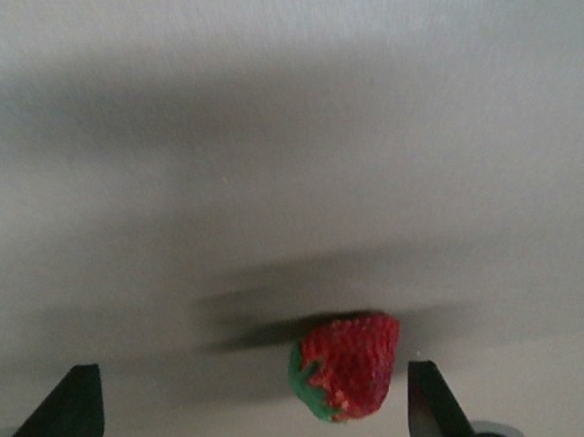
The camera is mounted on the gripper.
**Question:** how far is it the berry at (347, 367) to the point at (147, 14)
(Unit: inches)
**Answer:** About 4.7 inches.

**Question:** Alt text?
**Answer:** Toy-like strawberry between gripper fingers

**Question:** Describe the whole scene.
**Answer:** A red strawberry with a green top, which looks like a toy, rests on a plain greyish surface. Two dark gripper fingers reach in from the bottom edge on either side of it. Soft shadows spread across the surface.

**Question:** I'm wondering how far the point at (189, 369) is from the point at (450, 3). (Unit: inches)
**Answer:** About 5.7 inches.

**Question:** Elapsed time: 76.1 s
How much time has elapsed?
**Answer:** 76.1 s have elapsed.

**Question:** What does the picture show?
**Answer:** It shows a red and green strawberry, probably artificial, on a smooth grey surface near two dark gripper fingers.

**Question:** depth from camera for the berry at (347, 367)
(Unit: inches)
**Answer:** About 6.3 inches.

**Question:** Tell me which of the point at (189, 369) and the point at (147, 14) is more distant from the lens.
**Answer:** The point at (189, 369).

